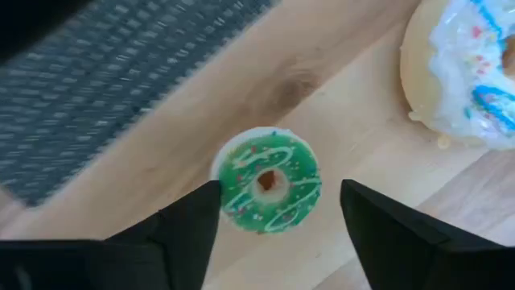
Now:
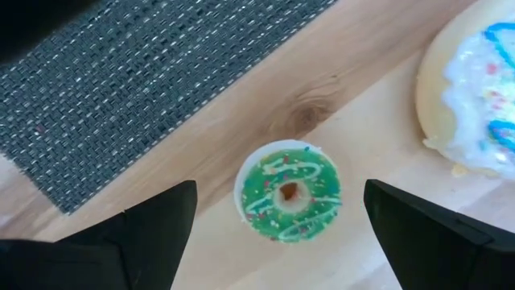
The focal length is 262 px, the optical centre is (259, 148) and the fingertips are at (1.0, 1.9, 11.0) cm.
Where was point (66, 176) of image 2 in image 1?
[26, 167]
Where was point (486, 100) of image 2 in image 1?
[471, 65]
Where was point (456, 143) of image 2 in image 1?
[442, 113]
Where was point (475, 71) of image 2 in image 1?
[460, 34]
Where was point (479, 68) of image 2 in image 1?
[464, 32]
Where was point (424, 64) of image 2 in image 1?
[407, 33]
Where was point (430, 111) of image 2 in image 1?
[415, 82]
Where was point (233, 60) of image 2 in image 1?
[211, 33]
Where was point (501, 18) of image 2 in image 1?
out of view
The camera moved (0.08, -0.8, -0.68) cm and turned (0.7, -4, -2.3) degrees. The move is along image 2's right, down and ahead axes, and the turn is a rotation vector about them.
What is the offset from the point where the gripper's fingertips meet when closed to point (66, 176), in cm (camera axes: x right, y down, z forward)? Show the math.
Same point in image 1: (26, 167)
Lens distortion: small
Corrected for the turn = (26, 167) rotated by (-0.7, 4, 2.3) degrees = (56, 161)
Shift in y = 161 - 176 = -15 px
Pixels from centre = 161 - 148 = 13 px
Depth = (focal length * move down - pixels from centre * move ahead) / shift = (262 * (-0.8) - 13 * (-0.68)) / (-15) = (-209.6 - (-8.84)) / (-15) = -200.76 / (-15) = 13.4 cm
Right of the camera = (x - centre x) * depth / focal length = (66 - 259) * 13.4 / 262 = -9.9 cm
Down from the camera = (y - centre y) * depth / focal length = (176 - 148) * 13.4 / 262 = 1.4 cm
From the fingertips = (right, down, depth) - fingertips = (-9.9, 1.4, 13.4) - (1.0, 1.9, 11.0) = (-10.9, -0.5, 2.4) cm
Between the fingers? no
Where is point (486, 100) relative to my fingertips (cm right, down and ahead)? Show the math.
Same point in image 1: (471, 65)
Lens distortion: small
Corrected for the turn = (471, 65) rotated by (-0.7, 4, 2.3) degrees = (506, 73)
Shift in y = 73 - 100 = -27 px
Pixels from centre = 73 - 148 = -75 px
Depth = (focal length * move down - pixels from centre * move ahead) / shift = (262 * (-0.8) - (-75) * (-0.68)) / (-27) = (-209.6 - 51) / (-27) = -260.6 / (-27) = 9.7 cm
Right of the camera = (x - centre x) * depth / focal length = (486 - 259) * 9.7 / 262 = 8.4 cm
Down from the camera = (y - centre y) * depth / focal length = (100 - 148) * 9.7 / 262 = -1.8 cm
From the fingertips = (right, down, depth) - fingertips = (8.4, -1.8, 9.7) - (1.0, 1.9, 11.0) = (7.4, -3.7, -1.3) cm
Between the fingers? no
